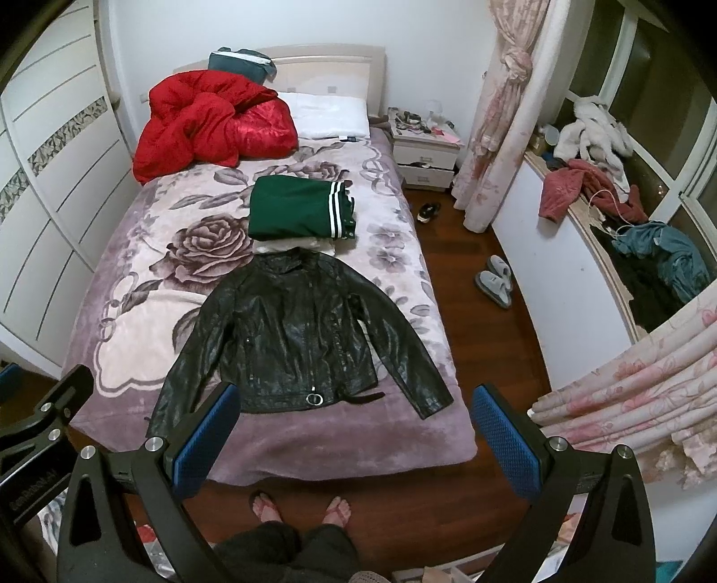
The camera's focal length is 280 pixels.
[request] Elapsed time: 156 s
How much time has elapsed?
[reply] 156 seconds
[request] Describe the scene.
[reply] This is a bedroom with a large bed covered by a floral spread, with a jacket laid out flat and other fabric items on top. A white wardrobe stands on the left, and a windowsill piled with clothes is on the right beside pink floral curtains. Two dark gripper arms with blue pads frame the view, and a person's feet are visible at the bottom.
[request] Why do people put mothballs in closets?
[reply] People use mothballs to keep moths from damaging stored clothes.
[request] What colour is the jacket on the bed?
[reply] The jacket is black.
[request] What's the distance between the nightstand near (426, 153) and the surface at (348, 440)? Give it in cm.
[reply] about 177.5cm
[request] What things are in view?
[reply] There is a bed with a jacket and folded green fabric on it, a red quilt, a pillow, a nightstand, a wardrobe, curtains, slippers and clothes on a windowsill.
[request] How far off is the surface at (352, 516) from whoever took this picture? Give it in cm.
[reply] about 83.1cm
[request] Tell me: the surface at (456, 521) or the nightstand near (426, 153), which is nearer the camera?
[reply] the surface at (456, 521)
